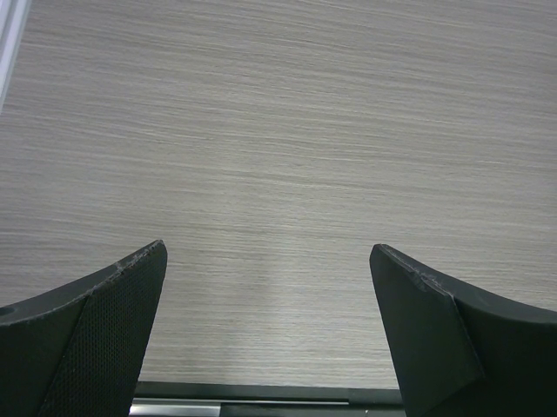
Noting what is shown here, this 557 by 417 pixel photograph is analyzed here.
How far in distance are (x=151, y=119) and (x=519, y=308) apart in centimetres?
39.9

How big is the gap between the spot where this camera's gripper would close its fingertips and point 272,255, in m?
0.234

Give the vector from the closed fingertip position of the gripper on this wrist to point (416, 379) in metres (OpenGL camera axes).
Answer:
(0.046, -0.035, 0.043)

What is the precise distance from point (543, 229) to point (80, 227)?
21.93 inches

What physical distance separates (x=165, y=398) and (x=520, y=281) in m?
0.428

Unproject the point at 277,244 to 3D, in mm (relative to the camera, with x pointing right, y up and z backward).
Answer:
(-2, -38, -385)

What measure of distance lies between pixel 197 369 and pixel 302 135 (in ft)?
0.939

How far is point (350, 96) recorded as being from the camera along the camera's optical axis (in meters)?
0.440

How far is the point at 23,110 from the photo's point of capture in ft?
1.246

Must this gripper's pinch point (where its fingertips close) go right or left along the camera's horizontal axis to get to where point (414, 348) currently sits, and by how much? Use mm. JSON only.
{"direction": "right", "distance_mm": 46}

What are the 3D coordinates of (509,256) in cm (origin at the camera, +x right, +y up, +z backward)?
(28.6, -5.8, -42.0)

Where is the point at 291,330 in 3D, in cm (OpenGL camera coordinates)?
(1.3, -12.9, -36.7)

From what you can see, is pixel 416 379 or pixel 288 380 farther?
pixel 288 380

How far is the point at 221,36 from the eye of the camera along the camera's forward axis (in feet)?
1.428

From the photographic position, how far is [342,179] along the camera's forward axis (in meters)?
0.413

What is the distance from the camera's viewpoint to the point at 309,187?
1.328 ft

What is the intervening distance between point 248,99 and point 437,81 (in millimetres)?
262

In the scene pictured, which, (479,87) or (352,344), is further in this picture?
(479,87)

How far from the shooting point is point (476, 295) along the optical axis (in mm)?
90

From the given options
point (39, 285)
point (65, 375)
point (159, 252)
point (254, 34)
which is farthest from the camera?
point (254, 34)

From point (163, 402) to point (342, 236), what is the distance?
0.255 metres

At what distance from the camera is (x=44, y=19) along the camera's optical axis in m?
0.408

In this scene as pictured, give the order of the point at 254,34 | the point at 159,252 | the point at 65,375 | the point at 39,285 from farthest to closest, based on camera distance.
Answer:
the point at 254,34 > the point at 39,285 > the point at 159,252 > the point at 65,375

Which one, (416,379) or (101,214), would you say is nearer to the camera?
(416,379)

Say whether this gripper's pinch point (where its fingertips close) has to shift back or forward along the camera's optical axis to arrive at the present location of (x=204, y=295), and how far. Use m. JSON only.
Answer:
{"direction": "forward", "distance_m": 0.213}

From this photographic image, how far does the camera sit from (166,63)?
41.6 centimetres

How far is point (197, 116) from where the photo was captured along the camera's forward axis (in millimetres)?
406
